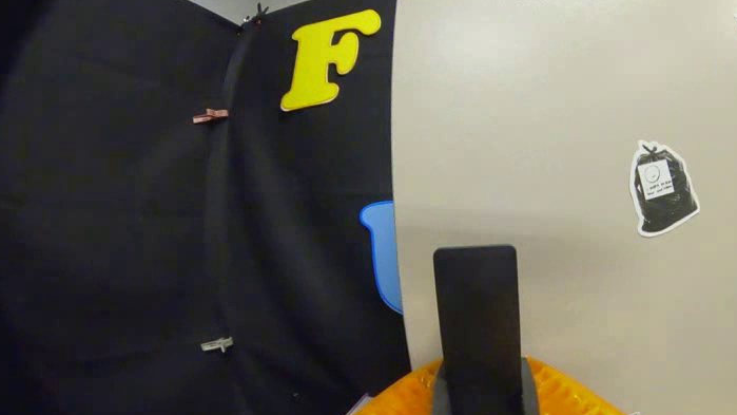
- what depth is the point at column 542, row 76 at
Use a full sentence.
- The point at column 542, row 76 is at a depth of 14.6 cm.
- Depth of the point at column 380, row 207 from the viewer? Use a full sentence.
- From the viewpoint of this photo, the point at column 380, row 207 is 80.2 cm away.
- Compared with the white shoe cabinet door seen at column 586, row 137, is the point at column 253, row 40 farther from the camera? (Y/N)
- Y
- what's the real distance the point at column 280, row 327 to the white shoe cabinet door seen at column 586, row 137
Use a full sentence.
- The Euclidean distance from the point at column 280, row 327 to the white shoe cabinet door seen at column 586, row 137 measures 90.7 cm.
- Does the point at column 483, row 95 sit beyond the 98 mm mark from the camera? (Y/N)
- Y
